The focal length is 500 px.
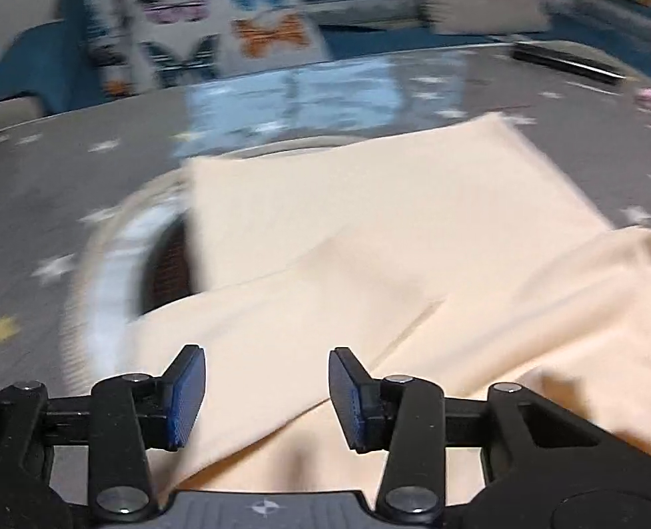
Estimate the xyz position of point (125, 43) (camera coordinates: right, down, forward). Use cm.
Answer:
(-60.9, -68.6, 133.4)

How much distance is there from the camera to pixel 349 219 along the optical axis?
33.4cm

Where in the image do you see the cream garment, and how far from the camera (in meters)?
[397,276], 0.294 meters

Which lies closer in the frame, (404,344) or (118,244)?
(404,344)

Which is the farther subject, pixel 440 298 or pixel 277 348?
pixel 440 298

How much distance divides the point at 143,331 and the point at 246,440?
0.300 feet

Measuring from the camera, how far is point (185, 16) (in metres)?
1.320

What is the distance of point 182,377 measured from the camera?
114 millimetres

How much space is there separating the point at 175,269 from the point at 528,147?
31.0cm

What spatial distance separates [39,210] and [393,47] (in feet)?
5.083

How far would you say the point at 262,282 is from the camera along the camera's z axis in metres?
0.288

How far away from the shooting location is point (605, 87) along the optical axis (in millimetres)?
546

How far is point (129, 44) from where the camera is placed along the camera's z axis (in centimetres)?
130.3

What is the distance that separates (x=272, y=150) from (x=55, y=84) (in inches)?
41.31

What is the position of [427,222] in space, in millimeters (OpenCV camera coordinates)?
(70, -28, 331)

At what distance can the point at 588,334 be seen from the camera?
9.70 inches

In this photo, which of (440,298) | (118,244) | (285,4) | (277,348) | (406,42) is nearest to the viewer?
(277,348)

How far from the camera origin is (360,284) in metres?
0.289
